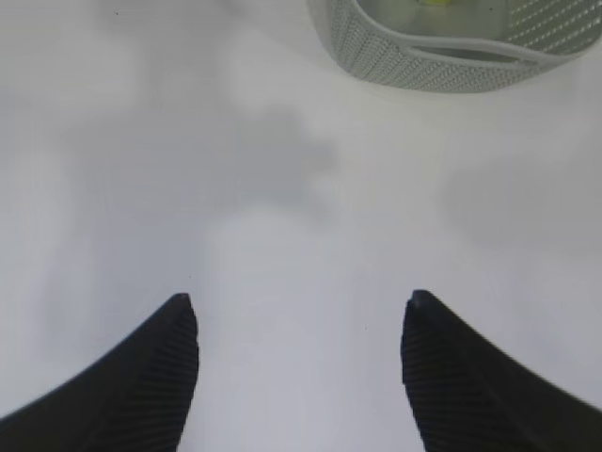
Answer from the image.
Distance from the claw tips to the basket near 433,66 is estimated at 18.4 centimeters.
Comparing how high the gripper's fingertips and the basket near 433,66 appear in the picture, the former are lower.
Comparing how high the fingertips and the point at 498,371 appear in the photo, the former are higher.
